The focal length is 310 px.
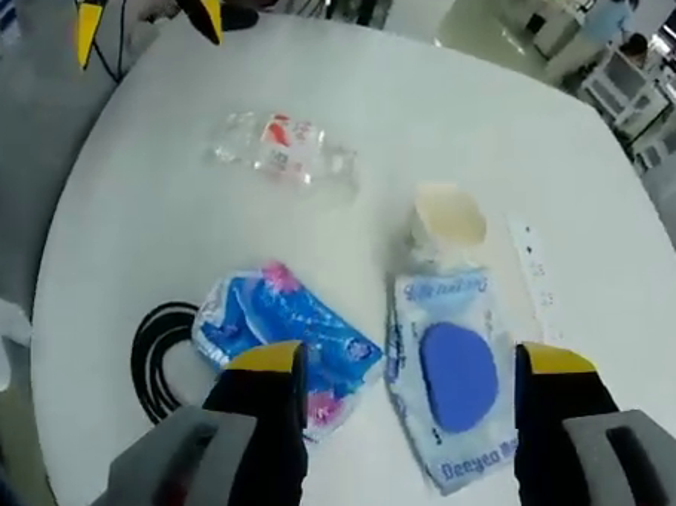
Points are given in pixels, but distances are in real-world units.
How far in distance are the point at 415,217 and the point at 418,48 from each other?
0.495m

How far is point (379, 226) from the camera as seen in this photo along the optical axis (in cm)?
33.2

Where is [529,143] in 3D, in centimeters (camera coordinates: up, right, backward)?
(19.5, 34.4, -46.8)

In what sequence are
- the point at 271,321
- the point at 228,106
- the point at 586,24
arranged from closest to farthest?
1. the point at 271,321
2. the point at 228,106
3. the point at 586,24

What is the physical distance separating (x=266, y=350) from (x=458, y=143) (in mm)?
422

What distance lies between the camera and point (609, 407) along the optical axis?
5.1cm

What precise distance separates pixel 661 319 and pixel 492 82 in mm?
624

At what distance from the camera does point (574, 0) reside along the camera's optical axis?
2440 millimetres

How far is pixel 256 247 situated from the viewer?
0.298m

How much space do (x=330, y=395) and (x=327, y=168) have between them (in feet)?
0.709

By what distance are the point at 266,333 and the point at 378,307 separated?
0.362ft

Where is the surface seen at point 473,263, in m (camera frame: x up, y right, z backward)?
(-0.014, 0.151, -0.333)

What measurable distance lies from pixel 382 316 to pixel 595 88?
286.4 centimetres

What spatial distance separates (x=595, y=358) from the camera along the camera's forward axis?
0.971 feet

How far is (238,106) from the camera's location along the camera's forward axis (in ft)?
1.219

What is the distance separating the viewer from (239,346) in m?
0.232

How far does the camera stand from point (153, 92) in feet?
1.167

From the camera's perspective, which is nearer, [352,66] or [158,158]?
[158,158]

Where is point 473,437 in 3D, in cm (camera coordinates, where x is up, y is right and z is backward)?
(-17.6, 11.2, -23.6)

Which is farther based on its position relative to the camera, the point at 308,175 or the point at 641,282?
the point at 641,282

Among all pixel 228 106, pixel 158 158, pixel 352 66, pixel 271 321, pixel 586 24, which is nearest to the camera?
pixel 271 321

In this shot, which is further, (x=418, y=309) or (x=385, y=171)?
(x=385, y=171)

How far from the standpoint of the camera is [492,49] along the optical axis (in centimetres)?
240.2
